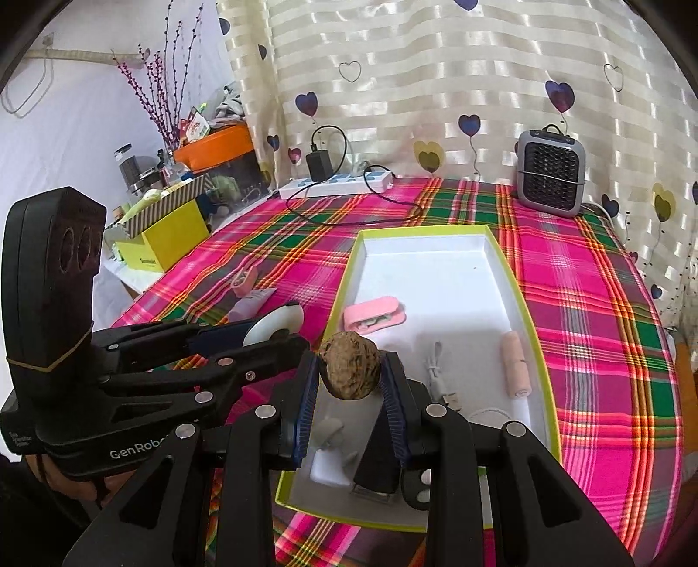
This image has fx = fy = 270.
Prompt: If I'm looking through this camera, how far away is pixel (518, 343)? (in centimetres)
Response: 16.6 centimetres

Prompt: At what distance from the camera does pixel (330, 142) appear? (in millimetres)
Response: 556 millimetres

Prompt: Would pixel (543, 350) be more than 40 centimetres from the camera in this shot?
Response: No

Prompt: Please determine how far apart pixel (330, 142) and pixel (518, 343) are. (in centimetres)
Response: 57.2 centimetres

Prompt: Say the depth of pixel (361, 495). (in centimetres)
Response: 12.7 centimetres

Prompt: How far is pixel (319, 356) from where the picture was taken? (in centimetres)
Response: 12.0 centimetres

